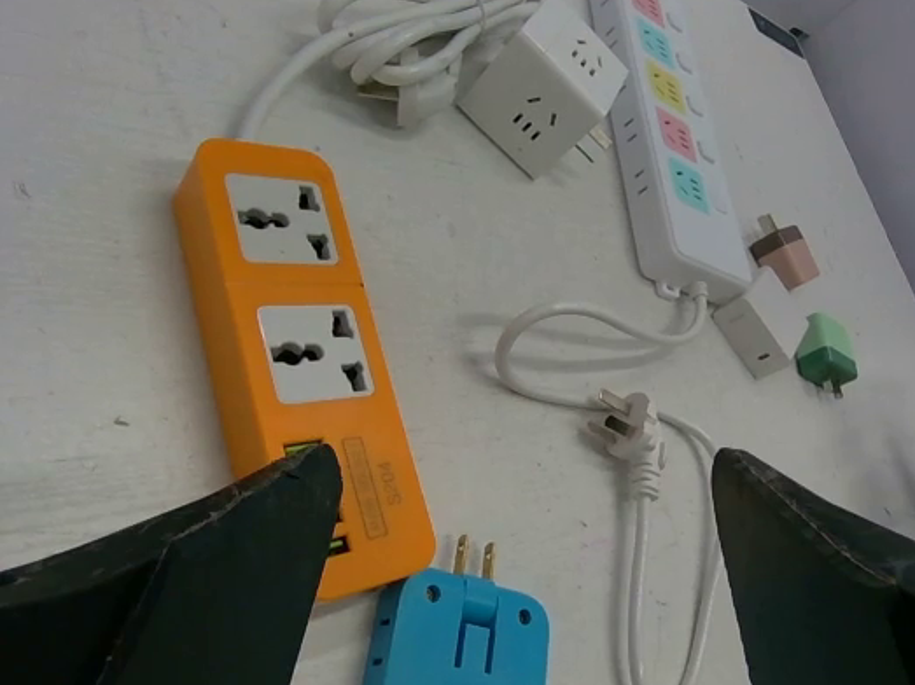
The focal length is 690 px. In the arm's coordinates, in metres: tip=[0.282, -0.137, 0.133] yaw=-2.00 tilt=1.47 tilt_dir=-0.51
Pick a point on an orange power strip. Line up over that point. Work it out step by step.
Orange power strip: at (282, 304)
Where the gripper would land: (347, 557)
Gap right in the picture ≈ -0.038 m
Gap up in the picture ≈ 0.075 m
Picture right, in the arm's axes = (cos(yaw), sin(yaw)) = (cos(-2.00), sin(-2.00)) = (-0.416, -0.909)
Picture up, in the arm's axes = (-sin(yaw), cos(yaw)) = (0.909, -0.416)
Move = gap right * picture right + gap up * picture up = -0.038 * (-0.416, -0.909) + 0.075 * (0.909, -0.416) = (0.084, 0.003) m
Target = tip + move = (0.282, -0.137) + (0.084, 0.003) = (0.366, -0.134) m
Distance to move = sqrt(0.084^2 + 0.003^2) = 0.084 m
Lined up to begin with (within 0.02 m)? 0.084 >= 0.02, so no
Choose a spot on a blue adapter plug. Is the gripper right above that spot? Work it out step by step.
Blue adapter plug: at (457, 668)
Where the gripper would land: (347, 557)
Gap right in the picture ≈ 0.052 m
Gap up in the picture ≈ -0.024 m
Picture right, in the arm's axes = (cos(yaw), sin(yaw)) = (cos(-2.00), sin(-2.00)) = (-0.416, -0.909)
Picture up, in the arm's axes = (-sin(yaw), cos(yaw)) = (0.909, -0.416)
Move = gap right * picture right + gap up * picture up = 0.052 * (-0.416, -0.909) + (-0.024) * (0.909, -0.416) = (-0.043, -0.037) m
Target = tip + move = (0.282, -0.137) + (-0.043, -0.037) = (0.239, -0.174) m
Distance to move = sqrt((-0.043)^2 + (-0.037)^2) = 0.057 m
Lined up (within 0.02 m)? 0.057 >= 0.02, so no
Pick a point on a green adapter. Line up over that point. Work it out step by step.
Green adapter: at (826, 353)
Where the gripper would land: (347, 557)
Gap right in the picture ≈ 0.326 m
Gap up in the picture ≈ 0.214 m
Picture right, in the arm's axes = (cos(yaw), sin(yaw)) = (cos(-2.00), sin(-2.00)) = (-0.416, -0.909)
Picture up, in the arm's axes = (-sin(yaw), cos(yaw)) = (0.909, -0.416)
Move = gap right * picture right + gap up * picture up = 0.326 * (-0.416, -0.909) + 0.214 * (0.909, -0.416) = (0.059, -0.385) m
Target = tip + move = (0.282, -0.137) + (0.059, -0.385) = (0.341, -0.522) m
Distance to move = sqrt(0.059^2 + (-0.385)^2) = 0.389 m
Lined up to begin with (within 0.02 m)? 0.389 >= 0.02, so no
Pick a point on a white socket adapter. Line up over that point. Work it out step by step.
White socket adapter: at (553, 81)
Where the gripper would land: (347, 557)
Gap right in the picture ≈ 0.050 m
Gap up in the picture ≈ 0.241 m
Picture right, in the arm's axes = (cos(yaw), sin(yaw)) = (cos(-2.00), sin(-2.00)) = (-0.416, -0.909)
Picture up, in the arm's axes = (-sin(yaw), cos(yaw)) = (0.909, -0.416)
Move = gap right * picture right + gap up * picture up = 0.050 * (-0.416, -0.909) + 0.241 * (0.909, -0.416) = (0.198, -0.146) m
Target = tip + move = (0.282, -0.137) + (0.198, -0.146) = (0.480, -0.283) m
Distance to move = sqrt(0.198^2 + (-0.146)^2) = 0.246 m
Lined up to begin with (within 0.02 m)? 0.246 >= 0.02, so no
